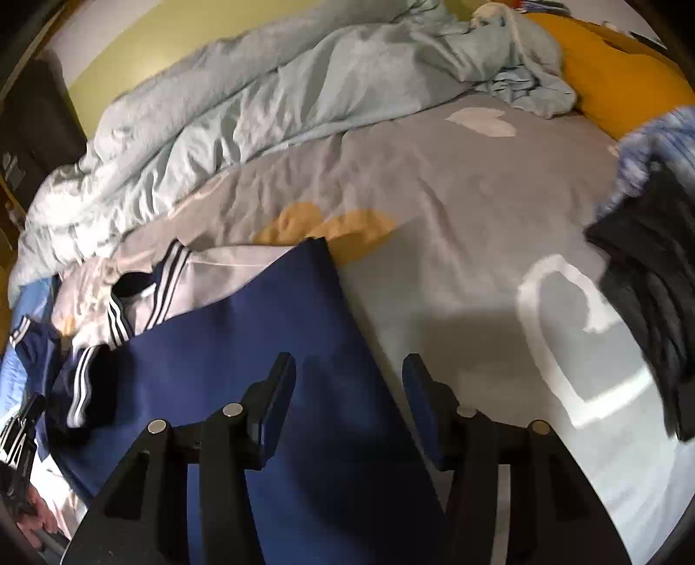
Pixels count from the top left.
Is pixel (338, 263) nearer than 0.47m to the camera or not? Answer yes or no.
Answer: yes
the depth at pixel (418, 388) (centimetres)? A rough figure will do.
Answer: 9cm
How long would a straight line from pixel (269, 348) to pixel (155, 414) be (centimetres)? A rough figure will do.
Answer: 12cm
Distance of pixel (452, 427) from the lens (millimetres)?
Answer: 72mm
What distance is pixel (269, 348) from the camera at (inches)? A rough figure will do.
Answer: 6in
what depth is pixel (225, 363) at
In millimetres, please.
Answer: 163mm
